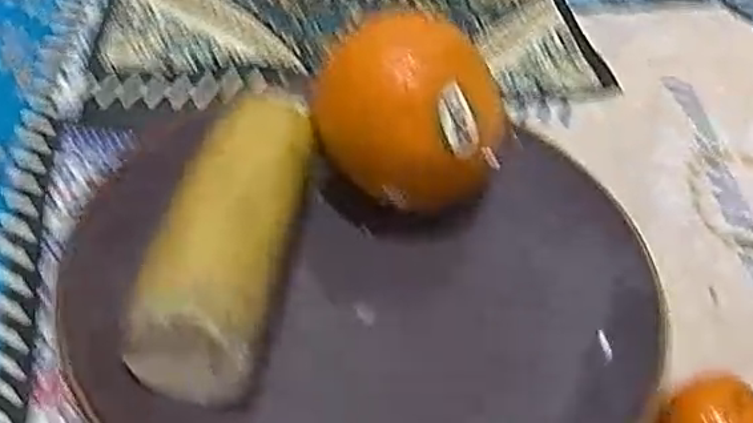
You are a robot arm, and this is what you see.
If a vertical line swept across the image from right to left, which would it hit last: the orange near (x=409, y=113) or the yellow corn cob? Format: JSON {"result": "the yellow corn cob"}
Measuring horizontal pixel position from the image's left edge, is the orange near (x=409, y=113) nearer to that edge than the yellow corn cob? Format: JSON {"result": "no"}
